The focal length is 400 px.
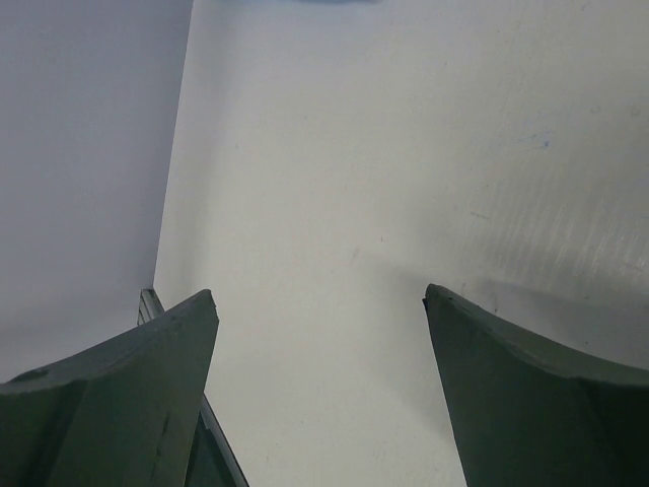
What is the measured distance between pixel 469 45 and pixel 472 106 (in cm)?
2.9

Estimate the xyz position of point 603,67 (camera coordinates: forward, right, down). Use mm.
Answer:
(133, 95, -62)

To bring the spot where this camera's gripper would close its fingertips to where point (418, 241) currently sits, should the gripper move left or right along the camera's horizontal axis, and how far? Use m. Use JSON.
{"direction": "right", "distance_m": 0.048}

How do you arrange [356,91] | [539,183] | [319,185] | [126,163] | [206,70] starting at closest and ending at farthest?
[539,183] → [356,91] → [319,185] → [206,70] → [126,163]

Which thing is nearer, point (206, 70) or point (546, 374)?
point (546, 374)

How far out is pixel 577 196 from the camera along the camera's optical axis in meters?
0.138

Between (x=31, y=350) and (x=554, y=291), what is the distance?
83.6 cm

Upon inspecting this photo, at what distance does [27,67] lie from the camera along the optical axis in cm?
57.6

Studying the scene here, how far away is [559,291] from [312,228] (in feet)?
0.550

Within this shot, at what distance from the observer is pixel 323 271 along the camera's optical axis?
263mm

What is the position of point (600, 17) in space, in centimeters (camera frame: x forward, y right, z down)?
(13.5, 9.5, -8.0)

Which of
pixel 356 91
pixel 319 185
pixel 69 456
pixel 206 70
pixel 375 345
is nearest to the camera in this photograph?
pixel 69 456

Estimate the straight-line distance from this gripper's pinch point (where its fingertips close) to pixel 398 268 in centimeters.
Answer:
7.0

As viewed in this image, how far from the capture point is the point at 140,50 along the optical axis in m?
0.643

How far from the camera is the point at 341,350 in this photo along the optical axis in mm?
242

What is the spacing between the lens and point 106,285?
0.729m

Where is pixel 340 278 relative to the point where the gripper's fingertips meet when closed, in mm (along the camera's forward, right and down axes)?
(98, 10, 1)

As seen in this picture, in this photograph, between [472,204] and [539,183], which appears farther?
[472,204]

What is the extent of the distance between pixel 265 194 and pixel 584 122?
0.252 m

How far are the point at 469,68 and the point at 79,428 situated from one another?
0.627ft

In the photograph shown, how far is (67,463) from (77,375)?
0.014 metres

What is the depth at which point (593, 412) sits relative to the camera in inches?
2.27

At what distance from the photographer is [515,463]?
8.2 centimetres

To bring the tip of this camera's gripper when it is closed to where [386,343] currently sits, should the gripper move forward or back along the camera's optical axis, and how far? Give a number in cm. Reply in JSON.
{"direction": "forward", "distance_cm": 6.1}

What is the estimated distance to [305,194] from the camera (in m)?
0.288

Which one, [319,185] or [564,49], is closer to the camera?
[564,49]

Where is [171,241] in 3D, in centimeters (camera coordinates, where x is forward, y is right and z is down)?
(61.0, -23.7, -1.1)
